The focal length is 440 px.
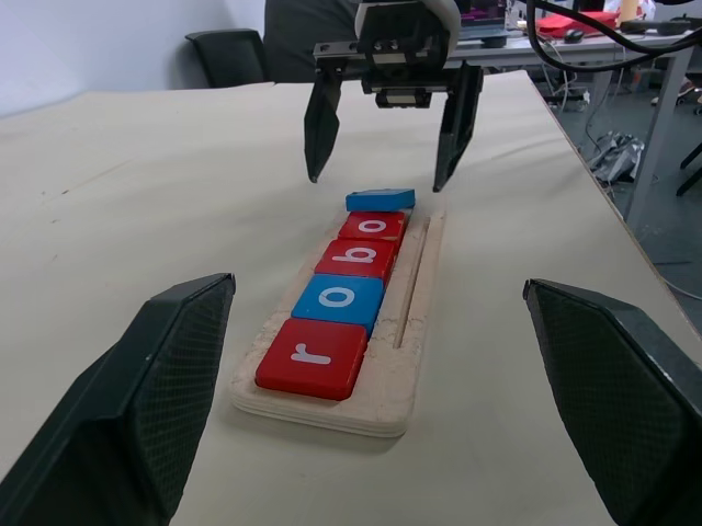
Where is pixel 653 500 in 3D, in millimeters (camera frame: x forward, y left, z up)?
(61, -43, -33)

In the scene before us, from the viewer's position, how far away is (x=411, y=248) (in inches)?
7.92

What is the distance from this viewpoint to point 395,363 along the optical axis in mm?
139

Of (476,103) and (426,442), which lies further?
(476,103)

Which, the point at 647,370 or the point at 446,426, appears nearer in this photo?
the point at 647,370

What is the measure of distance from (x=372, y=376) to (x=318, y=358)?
0.018m

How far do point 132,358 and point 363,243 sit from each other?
14.6cm

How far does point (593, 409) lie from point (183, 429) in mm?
69

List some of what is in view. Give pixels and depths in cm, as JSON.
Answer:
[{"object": "narrow groove", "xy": [410, 288], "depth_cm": 17.4}]

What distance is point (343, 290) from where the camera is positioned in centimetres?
16.7

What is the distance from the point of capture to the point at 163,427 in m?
0.064

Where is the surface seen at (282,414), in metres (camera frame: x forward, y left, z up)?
(0.130, 0.020, -0.044)

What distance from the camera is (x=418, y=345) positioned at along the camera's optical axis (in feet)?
0.473

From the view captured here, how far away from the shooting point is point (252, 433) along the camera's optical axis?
5.08 inches

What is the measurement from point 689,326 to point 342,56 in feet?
0.699

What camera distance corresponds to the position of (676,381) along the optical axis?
5.9 centimetres

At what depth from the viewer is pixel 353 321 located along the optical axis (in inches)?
5.93
